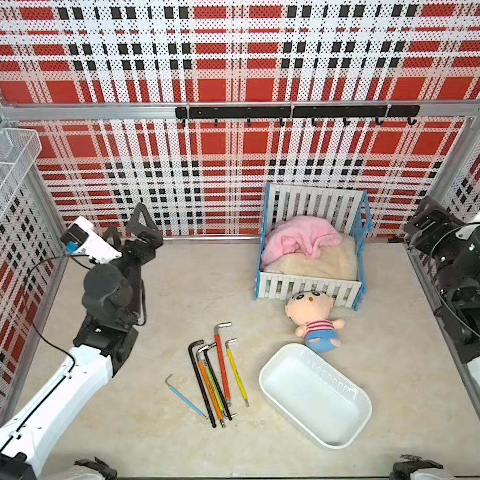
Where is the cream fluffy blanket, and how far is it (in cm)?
(338, 259), 106.3 cm
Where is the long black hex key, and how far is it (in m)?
(190, 348), 0.975 m
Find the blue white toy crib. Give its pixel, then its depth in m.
(310, 246), 1.023 m
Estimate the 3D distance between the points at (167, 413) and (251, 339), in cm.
28.8
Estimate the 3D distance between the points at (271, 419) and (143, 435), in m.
0.30
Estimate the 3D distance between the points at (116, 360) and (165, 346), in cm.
42.2
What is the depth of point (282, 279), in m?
1.01
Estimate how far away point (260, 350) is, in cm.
98.1
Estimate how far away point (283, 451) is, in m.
0.83
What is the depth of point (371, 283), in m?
0.98
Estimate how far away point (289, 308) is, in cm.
98.6
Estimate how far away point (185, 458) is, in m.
0.81
